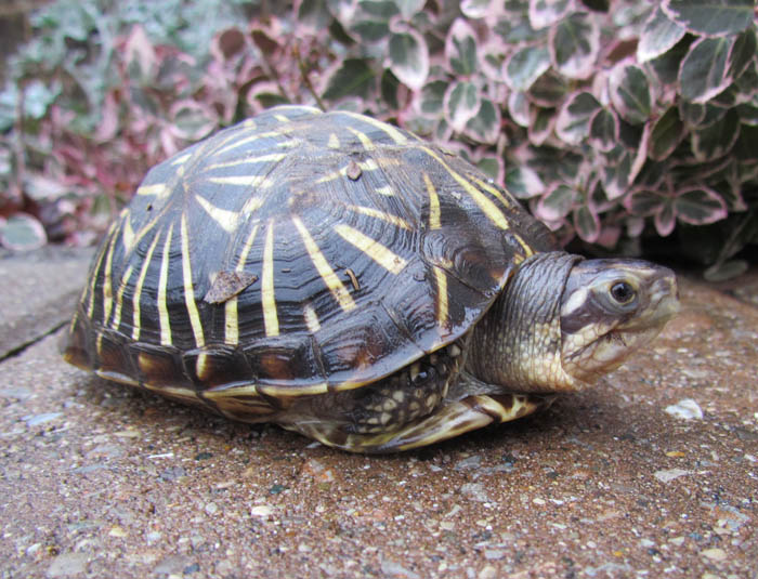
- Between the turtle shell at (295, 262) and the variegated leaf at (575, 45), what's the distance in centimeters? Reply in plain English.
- As the crow flies, the turtle shell at (295, 262) to the variegated leaf at (575, 45) is 15.0 cm.
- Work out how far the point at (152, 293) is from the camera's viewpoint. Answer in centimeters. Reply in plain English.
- The camera is separated from the point at (152, 293) by 26.7 cm.
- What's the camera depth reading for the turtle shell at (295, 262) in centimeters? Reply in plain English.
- Looking through the camera, the turtle shell at (295, 262) is about 25.0 cm away.
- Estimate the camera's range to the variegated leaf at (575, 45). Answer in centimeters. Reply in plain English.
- The distance between the camera and the variegated leaf at (575, 45) comes out to 33.9 cm.
